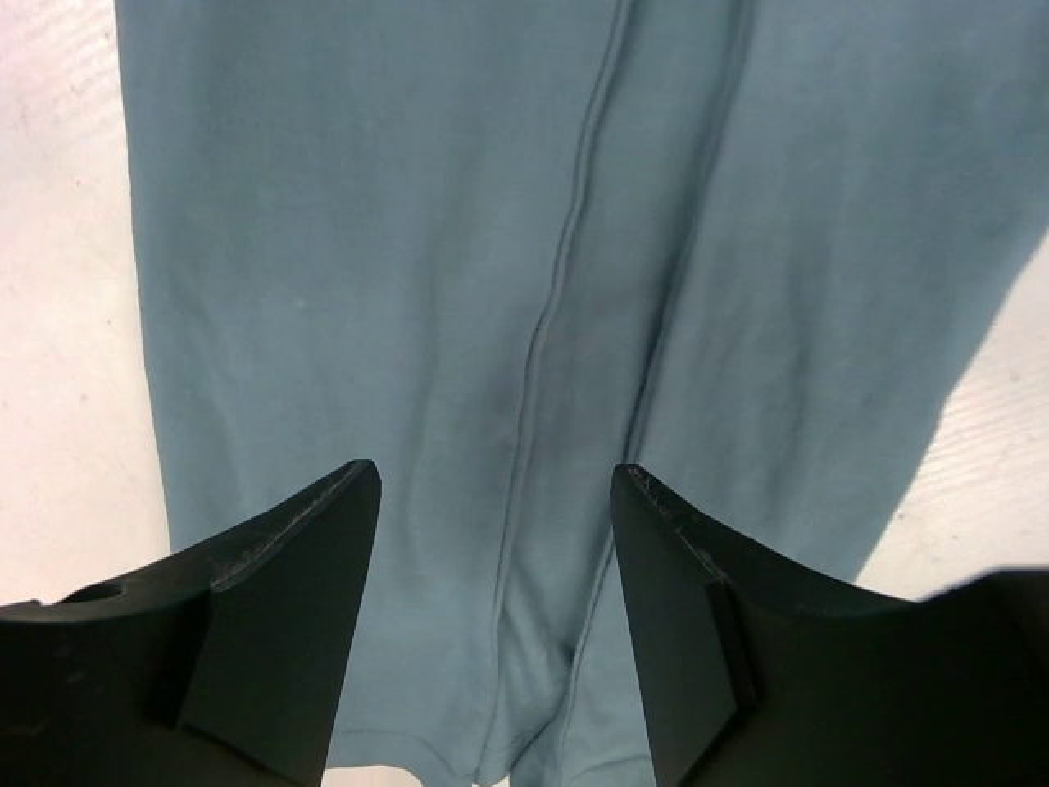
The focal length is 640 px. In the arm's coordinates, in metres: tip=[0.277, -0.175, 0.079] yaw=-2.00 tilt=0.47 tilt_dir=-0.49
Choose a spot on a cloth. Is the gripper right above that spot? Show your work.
Cloth: at (500, 250)
Where the gripper would land: (495, 381)
Error right in the picture: about 0.002 m
Error up in the picture: about 0.042 m
Picture right, in the arm's axes = (cos(yaw), sin(yaw)) = (cos(-2.00), sin(-2.00)) = (-0.416, -0.909)
Picture up, in the arm's axes = (-sin(yaw), cos(yaw)) = (0.909, -0.416)
Move = error right * picture right + error up * picture up = 0.002 * (-0.416, -0.909) + 0.042 * (0.909, -0.416) = (0.037, -0.019) m
Target = tip + move = (0.277, -0.175) + (0.037, -0.019) = (0.314, -0.194) m
Distance to move = sqrt(0.037^2 + (-0.019)^2) = 0.042 m
Lined up (within 0.02 m)? 0.042 >= 0.02, so no
